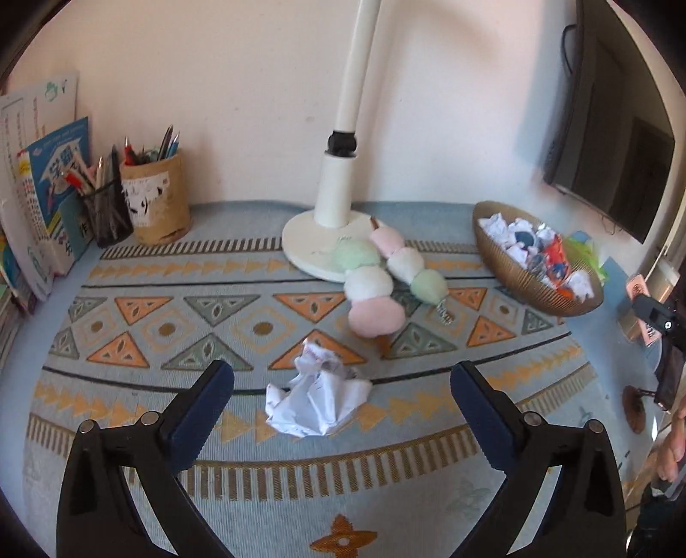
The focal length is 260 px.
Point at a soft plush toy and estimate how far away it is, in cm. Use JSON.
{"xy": [375, 314], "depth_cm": 23.5}
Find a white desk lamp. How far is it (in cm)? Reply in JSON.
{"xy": [311, 235], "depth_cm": 33.2}
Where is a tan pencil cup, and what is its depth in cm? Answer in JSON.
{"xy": [153, 186], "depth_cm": 24.9}
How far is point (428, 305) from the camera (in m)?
0.291
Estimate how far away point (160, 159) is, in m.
0.252
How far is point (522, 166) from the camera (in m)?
0.402
